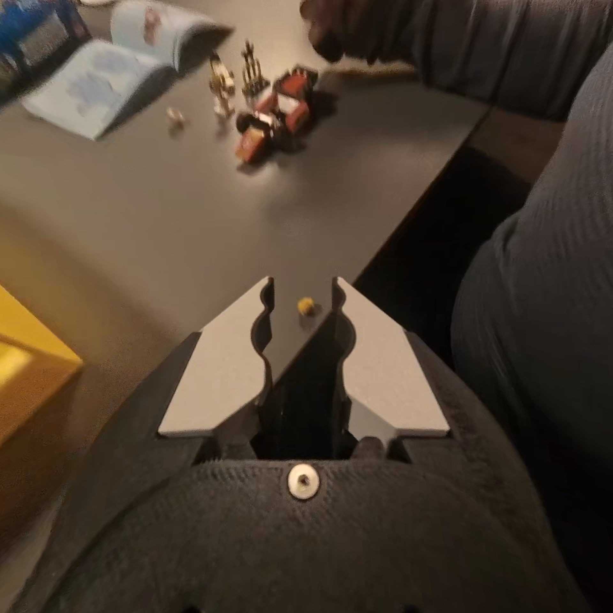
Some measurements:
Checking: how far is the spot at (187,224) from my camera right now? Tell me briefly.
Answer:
It's about 22.5cm away.
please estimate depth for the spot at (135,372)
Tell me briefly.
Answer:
Close to 17.6cm.
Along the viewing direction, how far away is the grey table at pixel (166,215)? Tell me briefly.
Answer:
22.9cm.
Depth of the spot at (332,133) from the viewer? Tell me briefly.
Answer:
It's 27.0cm away.
